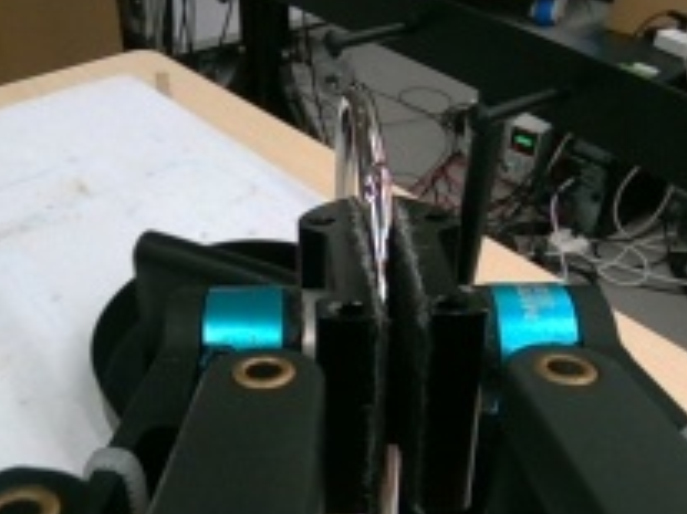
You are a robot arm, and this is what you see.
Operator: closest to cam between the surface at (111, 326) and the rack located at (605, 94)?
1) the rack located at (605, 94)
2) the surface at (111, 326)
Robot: 1
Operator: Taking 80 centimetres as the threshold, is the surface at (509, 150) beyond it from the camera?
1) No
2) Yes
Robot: 2
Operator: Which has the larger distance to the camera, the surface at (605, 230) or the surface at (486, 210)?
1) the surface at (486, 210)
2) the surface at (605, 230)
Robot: 2
